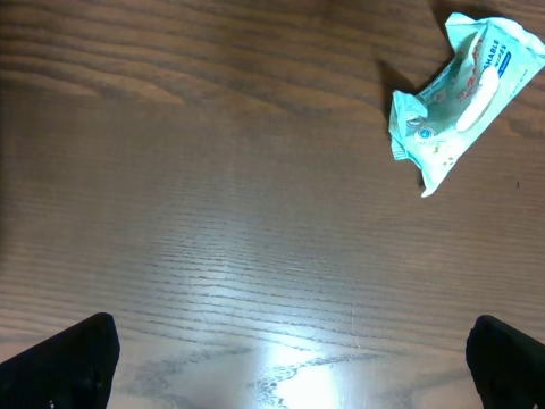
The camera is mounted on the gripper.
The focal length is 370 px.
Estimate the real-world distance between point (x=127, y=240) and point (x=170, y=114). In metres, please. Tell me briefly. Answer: Going straight from point (x=127, y=240) to point (x=170, y=114) covers 0.099 m.
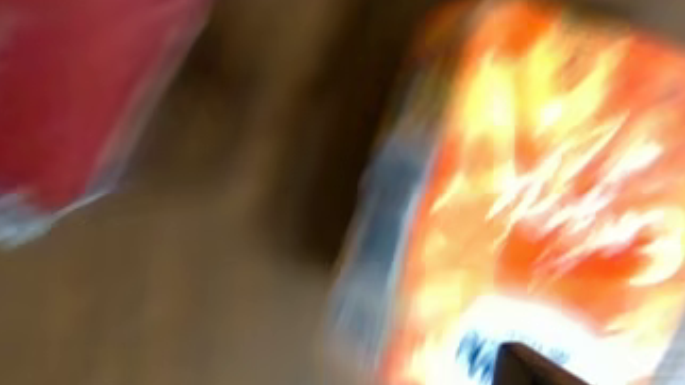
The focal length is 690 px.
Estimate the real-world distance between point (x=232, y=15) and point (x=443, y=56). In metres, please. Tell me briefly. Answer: Going straight from point (x=232, y=15) to point (x=443, y=56) covers 0.046 m.
